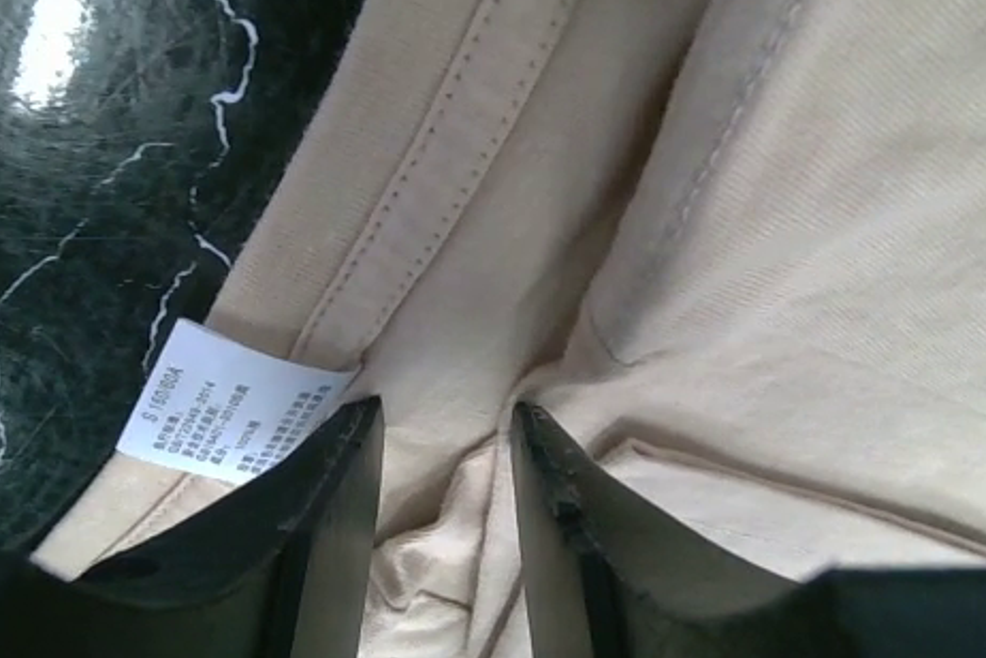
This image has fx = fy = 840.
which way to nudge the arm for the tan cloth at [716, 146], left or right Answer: right
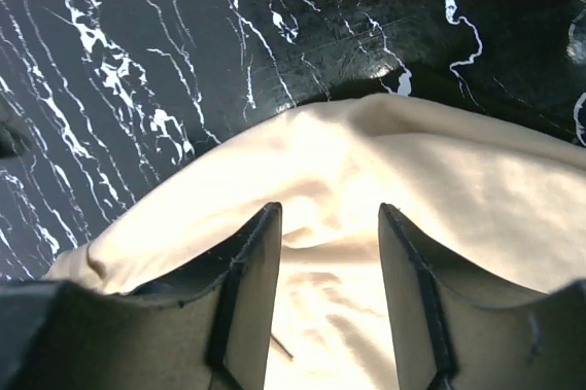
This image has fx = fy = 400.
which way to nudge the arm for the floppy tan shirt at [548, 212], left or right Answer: right
